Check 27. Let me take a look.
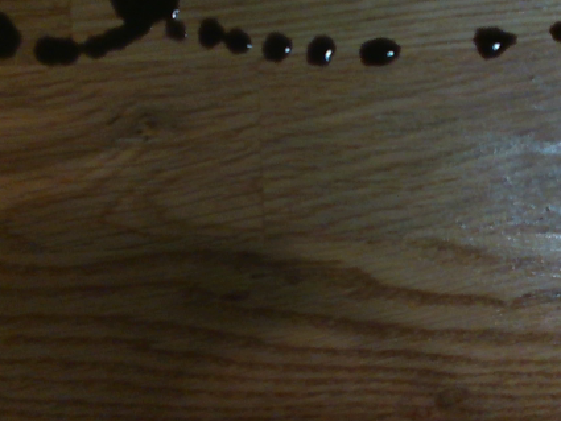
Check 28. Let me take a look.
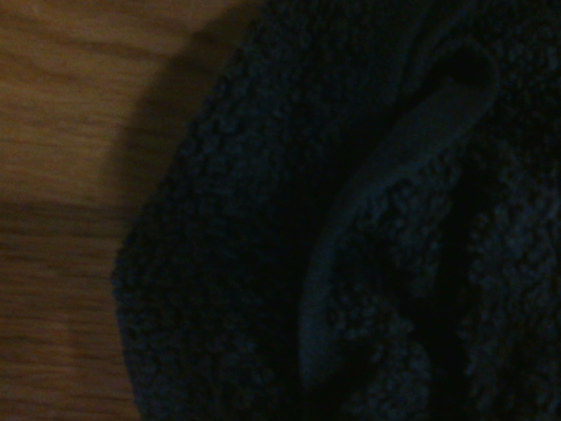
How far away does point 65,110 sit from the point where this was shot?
Somewhere near 0.191 metres.

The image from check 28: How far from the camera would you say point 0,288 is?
0.190 metres, roughly.

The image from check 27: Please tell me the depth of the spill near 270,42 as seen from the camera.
Maybe 0.221 metres.

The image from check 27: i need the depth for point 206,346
Maybe 0.223 metres.

